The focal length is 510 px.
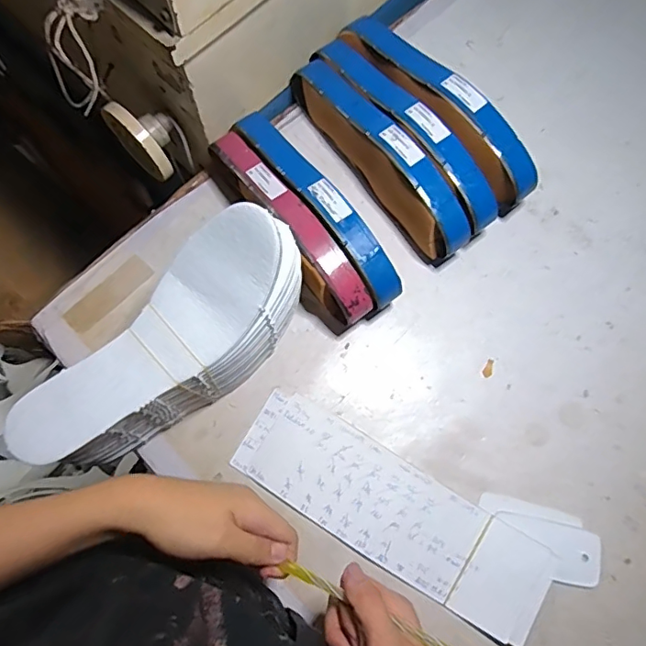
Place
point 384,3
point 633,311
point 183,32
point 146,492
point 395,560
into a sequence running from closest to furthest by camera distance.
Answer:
point 146,492 < point 183,32 < point 395,560 < point 633,311 < point 384,3

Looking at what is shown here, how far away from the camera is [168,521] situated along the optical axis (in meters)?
0.371

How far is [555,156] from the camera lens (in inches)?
25.01

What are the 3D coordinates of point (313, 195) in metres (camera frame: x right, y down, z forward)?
(-0.010, -0.127, 0.514)

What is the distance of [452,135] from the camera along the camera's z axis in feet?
1.741

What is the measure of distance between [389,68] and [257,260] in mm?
310

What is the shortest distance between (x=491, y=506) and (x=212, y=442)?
0.289 metres

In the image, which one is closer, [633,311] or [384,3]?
[633,311]

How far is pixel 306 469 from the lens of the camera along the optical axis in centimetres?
51.9

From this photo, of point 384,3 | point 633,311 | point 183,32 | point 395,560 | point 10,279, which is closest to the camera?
point 183,32

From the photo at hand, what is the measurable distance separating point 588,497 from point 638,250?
11.48 inches

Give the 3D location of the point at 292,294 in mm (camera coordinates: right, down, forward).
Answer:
(-28, -27, 472)

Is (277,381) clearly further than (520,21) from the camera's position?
No

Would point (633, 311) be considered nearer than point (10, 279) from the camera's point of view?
Yes

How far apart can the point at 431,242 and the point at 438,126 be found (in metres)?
0.118

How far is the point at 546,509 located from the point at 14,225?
136.5cm

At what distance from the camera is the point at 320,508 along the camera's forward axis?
50.9cm

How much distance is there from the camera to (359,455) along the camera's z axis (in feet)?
1.721

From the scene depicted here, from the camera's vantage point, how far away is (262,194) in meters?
0.530

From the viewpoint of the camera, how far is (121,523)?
363 mm

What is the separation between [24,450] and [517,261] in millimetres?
522

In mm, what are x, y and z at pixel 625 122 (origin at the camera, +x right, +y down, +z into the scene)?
(382, -253, 650)

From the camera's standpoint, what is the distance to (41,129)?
1.239m
